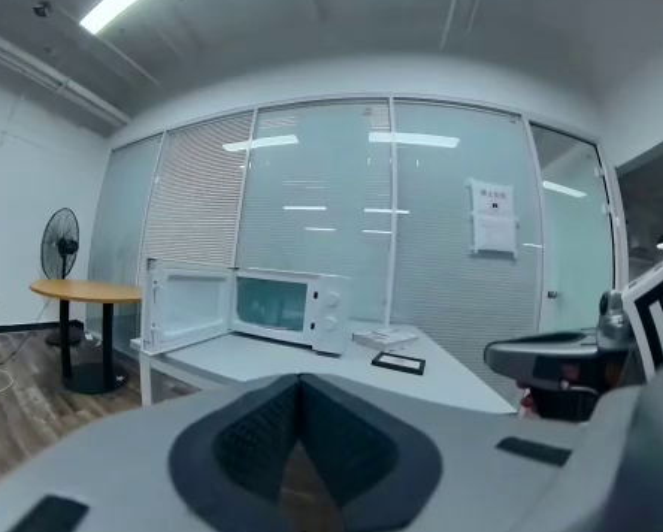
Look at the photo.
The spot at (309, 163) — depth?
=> 1.518 m
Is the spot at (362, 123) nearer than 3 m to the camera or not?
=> yep
